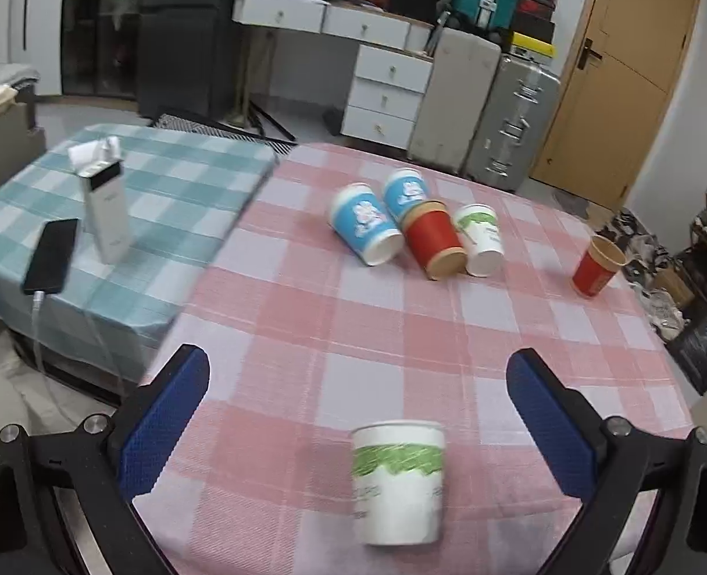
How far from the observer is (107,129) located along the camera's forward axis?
747 millimetres

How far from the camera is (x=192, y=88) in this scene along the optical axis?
1.549 meters

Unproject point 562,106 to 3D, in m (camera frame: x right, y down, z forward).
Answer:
(1.417, -1.174, 1.874)

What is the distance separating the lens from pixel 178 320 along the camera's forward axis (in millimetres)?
319

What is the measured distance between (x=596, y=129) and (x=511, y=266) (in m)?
2.321

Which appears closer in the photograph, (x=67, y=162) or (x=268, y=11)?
(x=67, y=162)

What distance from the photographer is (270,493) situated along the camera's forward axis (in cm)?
23.0

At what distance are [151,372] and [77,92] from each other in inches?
102.24

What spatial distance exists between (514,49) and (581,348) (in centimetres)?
167.9

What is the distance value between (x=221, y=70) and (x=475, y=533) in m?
2.059

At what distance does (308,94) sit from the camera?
200.0 cm

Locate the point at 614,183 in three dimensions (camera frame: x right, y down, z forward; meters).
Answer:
(2.075, -0.753, 2.186)

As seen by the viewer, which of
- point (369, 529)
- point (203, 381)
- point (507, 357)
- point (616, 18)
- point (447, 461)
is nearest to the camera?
point (203, 381)

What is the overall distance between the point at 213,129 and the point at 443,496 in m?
1.879

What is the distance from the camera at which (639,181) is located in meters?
2.116

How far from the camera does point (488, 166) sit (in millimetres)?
1693

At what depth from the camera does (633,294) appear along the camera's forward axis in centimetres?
54.2

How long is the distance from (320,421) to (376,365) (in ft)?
0.268

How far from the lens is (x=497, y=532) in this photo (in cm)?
23.0

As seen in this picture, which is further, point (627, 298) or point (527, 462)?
point (627, 298)

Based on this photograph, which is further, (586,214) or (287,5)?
(586,214)

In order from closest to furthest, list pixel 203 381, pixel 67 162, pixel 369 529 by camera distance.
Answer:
pixel 203 381 < pixel 369 529 < pixel 67 162

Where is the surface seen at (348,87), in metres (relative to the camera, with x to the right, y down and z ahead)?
(-0.033, -1.222, 1.950)
